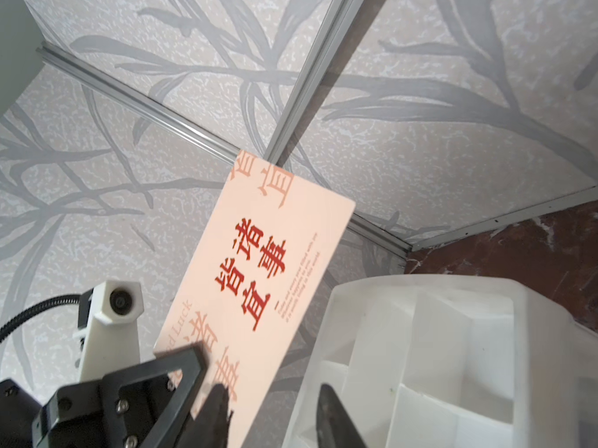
- nearer the camera, the surface at column 572, row 303 or the surface at column 503, row 375: surface at column 503, row 375
- the surface at column 575, row 438 depth estimate (mm): 156
- proximity winner the surface at column 460, row 418 vs the surface at column 587, row 122: surface at column 460, row 418
- the surface at column 587, row 122 to the surface at column 476, row 284 straight line (mm): 323
